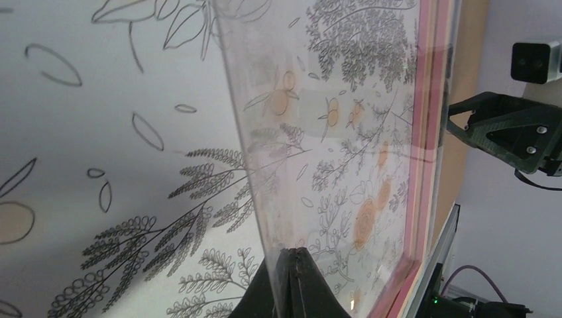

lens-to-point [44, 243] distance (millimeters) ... 64
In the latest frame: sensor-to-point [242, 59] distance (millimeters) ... 100
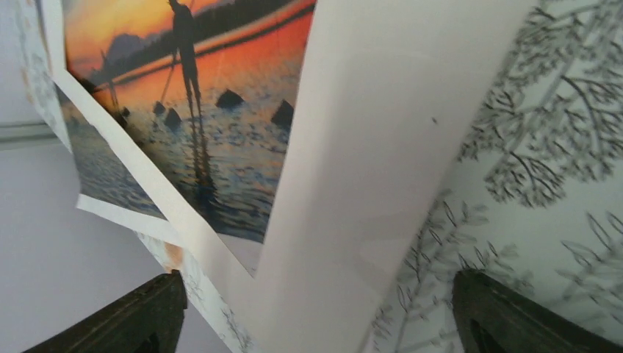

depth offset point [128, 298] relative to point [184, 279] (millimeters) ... -157
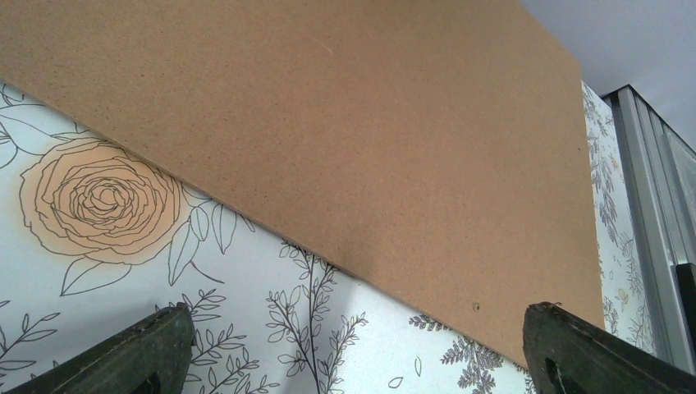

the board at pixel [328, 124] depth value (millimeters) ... 148
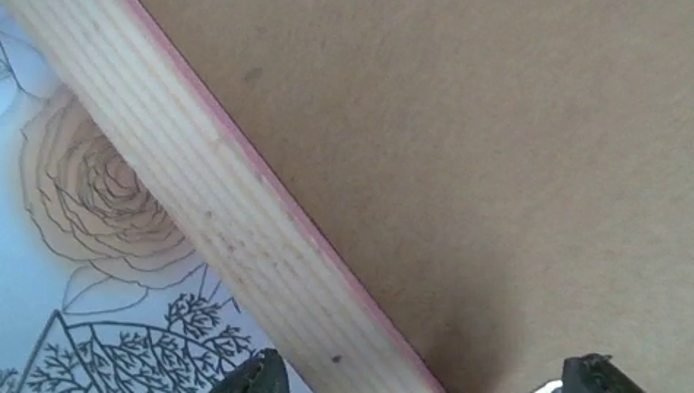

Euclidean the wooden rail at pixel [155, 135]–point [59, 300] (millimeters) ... 45
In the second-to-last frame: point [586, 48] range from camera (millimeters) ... 375
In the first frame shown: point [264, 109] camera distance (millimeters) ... 113
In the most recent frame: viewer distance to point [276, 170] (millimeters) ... 115
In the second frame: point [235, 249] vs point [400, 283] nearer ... point [400, 283]
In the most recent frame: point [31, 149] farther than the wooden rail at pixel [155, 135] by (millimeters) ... 22
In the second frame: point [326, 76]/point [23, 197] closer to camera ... point [326, 76]
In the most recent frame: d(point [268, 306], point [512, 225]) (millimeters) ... 46
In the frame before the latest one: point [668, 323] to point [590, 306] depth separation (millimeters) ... 44
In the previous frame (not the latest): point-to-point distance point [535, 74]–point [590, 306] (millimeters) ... 181
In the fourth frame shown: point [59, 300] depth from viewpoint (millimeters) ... 123
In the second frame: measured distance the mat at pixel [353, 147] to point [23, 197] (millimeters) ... 435
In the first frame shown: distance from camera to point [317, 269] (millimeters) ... 73
